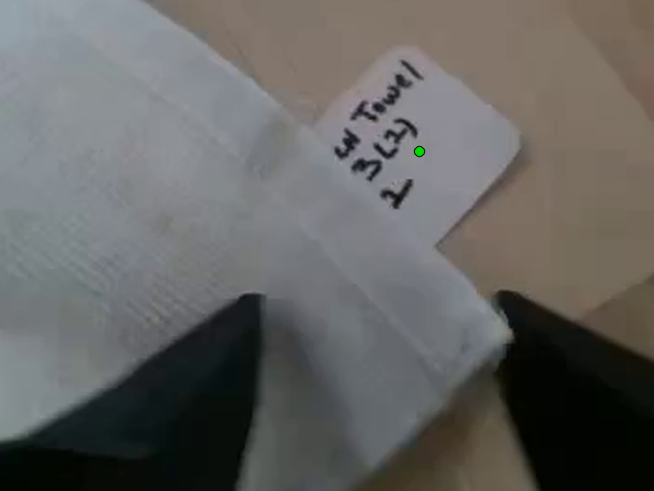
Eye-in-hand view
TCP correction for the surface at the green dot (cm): 0.8 to the right, 2.6 up
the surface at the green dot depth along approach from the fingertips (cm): 2.1
